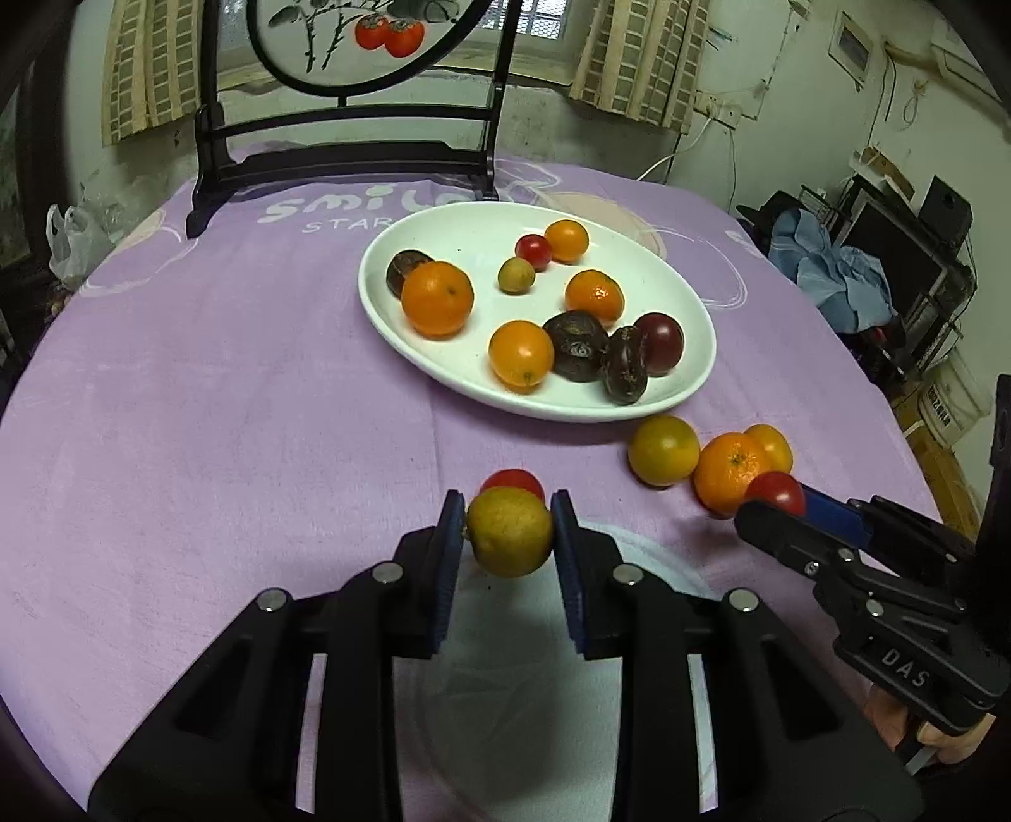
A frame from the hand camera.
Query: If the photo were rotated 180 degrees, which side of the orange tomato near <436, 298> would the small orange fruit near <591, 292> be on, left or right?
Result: left
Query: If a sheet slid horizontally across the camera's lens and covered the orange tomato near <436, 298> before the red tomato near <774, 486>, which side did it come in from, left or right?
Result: left
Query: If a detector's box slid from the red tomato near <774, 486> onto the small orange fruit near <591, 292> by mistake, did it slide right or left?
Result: left
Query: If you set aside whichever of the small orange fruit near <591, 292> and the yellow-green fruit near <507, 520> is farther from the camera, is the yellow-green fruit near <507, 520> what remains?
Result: yes
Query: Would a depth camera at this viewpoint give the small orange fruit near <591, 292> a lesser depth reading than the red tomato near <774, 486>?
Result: no
